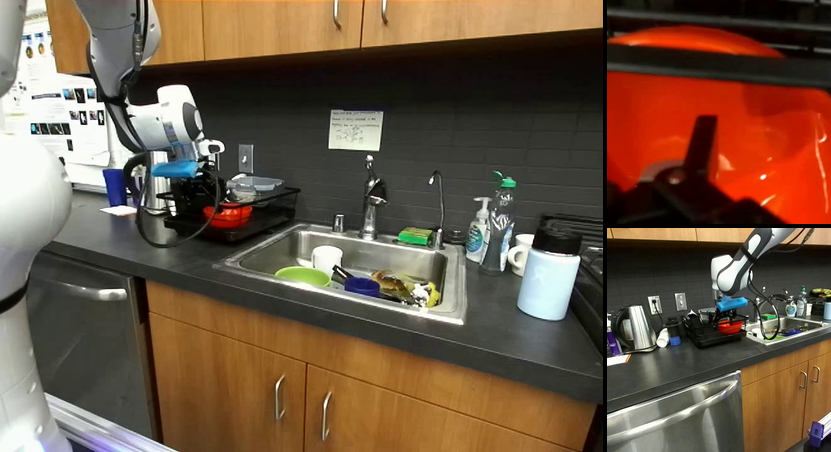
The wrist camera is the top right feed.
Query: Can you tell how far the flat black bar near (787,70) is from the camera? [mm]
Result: 97 mm
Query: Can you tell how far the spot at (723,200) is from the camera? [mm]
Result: 104 mm
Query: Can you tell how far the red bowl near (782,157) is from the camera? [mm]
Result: 196 mm
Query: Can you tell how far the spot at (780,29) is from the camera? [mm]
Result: 138 mm
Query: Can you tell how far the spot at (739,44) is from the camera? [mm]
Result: 136 mm
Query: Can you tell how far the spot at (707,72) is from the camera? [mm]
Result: 96 mm
